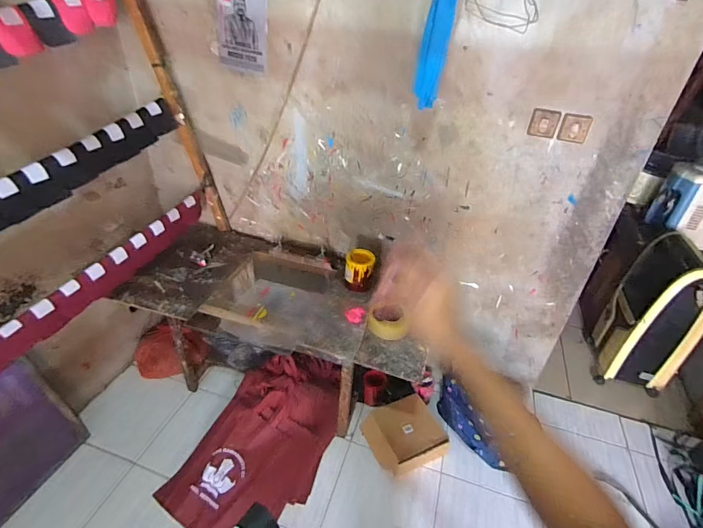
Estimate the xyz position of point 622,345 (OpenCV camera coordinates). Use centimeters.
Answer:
(134.0, 40.5, 190.9)

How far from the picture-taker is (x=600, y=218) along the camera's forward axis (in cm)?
129.6

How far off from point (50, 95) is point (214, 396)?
138.8cm

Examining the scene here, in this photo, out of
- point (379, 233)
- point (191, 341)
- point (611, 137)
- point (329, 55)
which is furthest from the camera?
point (191, 341)

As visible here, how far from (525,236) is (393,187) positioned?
53.0cm

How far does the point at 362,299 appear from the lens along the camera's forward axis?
59.61 inches

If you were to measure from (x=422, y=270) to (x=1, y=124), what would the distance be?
157.6 centimetres

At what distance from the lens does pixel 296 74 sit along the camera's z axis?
1.397m

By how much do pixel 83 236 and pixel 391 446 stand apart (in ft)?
5.130

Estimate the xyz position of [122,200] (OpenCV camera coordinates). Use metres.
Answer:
(-1.044, -0.290, 1.752)

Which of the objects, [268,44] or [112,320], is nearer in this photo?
[268,44]

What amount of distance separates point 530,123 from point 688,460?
4.998ft

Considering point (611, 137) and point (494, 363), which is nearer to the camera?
point (611, 137)

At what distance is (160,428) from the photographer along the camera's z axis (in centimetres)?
170.6

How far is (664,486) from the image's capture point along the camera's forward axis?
4.992ft

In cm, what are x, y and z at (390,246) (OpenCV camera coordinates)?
(16.8, -7.6, 165.6)

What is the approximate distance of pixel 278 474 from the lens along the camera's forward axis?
149.0 cm

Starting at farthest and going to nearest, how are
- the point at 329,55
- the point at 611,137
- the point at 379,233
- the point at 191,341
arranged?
the point at 191,341 > the point at 379,233 > the point at 329,55 > the point at 611,137

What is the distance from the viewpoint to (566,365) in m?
2.099

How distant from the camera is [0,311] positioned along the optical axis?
133.8 centimetres

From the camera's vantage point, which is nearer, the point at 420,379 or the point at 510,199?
the point at 420,379

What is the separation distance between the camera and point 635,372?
1.907 metres

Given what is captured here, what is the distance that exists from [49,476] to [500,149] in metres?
2.012
